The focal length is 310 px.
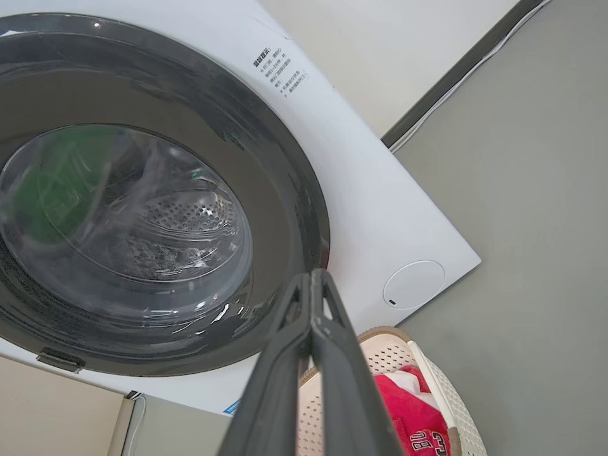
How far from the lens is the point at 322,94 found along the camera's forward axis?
1.091 ft

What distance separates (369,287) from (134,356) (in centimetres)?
40.1

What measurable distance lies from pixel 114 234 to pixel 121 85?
0.241 m

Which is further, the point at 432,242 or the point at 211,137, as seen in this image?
the point at 432,242

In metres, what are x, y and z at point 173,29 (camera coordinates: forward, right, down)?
(0.279, -0.119, -0.182)

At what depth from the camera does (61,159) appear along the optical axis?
34.2 centimetres

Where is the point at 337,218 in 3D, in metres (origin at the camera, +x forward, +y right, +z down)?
(0.431, 0.047, -0.012)

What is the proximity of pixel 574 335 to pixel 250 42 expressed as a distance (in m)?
0.547

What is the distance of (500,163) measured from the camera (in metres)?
0.636

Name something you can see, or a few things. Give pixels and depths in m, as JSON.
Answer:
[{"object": "basket", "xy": [459, 418], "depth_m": 0.333}]

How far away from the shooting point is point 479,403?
0.444 meters

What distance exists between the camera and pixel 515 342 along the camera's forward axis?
0.458m

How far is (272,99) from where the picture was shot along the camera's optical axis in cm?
32.5

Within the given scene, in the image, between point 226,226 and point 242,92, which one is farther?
point 226,226

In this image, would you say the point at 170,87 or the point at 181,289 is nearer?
the point at 170,87

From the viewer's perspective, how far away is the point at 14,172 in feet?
1.061

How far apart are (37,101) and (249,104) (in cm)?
18.9

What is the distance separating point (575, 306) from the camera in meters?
0.425
